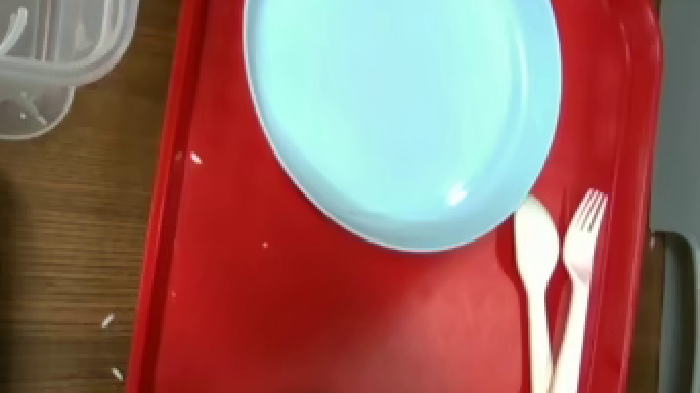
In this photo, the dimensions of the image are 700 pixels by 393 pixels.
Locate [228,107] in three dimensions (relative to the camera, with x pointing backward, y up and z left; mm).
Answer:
(-294, 39, 54)

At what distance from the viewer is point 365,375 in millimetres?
324

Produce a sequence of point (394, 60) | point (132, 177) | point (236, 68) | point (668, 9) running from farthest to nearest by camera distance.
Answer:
point (668, 9), point (394, 60), point (236, 68), point (132, 177)

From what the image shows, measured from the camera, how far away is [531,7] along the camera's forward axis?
0.365 metres

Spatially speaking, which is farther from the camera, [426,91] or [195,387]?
[426,91]

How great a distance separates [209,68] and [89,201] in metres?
0.078

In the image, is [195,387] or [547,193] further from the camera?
[547,193]

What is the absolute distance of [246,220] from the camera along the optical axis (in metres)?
0.296

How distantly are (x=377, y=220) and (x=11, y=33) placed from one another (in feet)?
0.584

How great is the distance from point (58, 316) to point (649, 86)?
1.195 feet

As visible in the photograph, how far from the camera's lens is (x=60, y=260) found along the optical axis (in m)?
0.256

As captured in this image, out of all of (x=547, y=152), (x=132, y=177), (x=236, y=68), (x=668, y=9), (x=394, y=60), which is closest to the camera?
(x=132, y=177)

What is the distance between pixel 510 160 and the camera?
368 millimetres

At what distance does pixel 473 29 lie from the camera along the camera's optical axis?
36.6 centimetres

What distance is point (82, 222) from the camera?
26.2 cm

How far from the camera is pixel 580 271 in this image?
1.292 feet

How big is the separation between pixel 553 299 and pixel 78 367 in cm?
26.4

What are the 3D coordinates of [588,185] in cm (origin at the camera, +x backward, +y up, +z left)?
(-41.0, 0.6, -14.2)

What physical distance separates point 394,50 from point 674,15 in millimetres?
219

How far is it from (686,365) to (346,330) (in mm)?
239

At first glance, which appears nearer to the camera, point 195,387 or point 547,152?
point 195,387

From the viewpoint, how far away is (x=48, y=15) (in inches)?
10.06

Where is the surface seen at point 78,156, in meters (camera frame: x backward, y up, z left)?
(-0.263, 0.016, 0.109)
